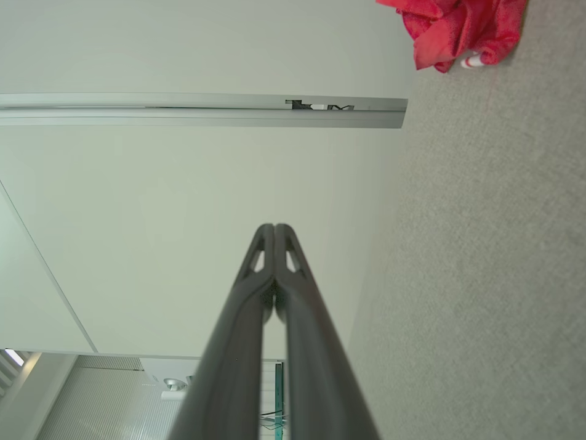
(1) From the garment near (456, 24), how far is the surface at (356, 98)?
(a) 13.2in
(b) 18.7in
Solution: b
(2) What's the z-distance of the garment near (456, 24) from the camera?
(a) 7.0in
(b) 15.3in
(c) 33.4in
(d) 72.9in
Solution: a
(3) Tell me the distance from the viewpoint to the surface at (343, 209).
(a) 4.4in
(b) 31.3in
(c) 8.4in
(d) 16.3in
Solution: b
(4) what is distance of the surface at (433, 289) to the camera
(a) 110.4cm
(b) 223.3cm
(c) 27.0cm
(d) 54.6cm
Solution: c
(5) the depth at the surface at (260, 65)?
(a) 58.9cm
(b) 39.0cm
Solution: a
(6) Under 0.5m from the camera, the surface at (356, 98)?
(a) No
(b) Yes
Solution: a
